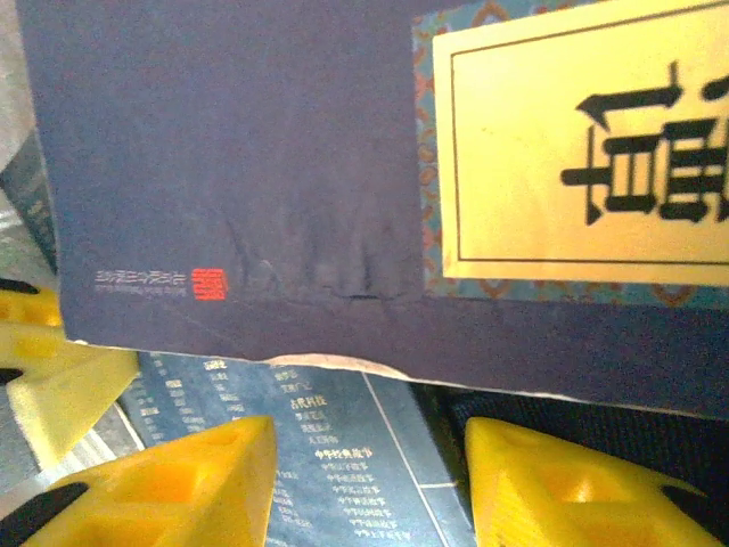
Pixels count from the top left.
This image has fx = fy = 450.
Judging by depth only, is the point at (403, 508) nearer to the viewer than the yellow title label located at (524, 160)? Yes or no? no
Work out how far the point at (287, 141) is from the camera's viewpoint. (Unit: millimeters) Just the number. 77
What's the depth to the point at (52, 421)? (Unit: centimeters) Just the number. 12.0
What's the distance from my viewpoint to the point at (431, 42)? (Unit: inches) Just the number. 2.5
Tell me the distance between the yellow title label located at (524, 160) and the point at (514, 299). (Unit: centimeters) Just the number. 2.0
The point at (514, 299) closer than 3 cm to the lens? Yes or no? no
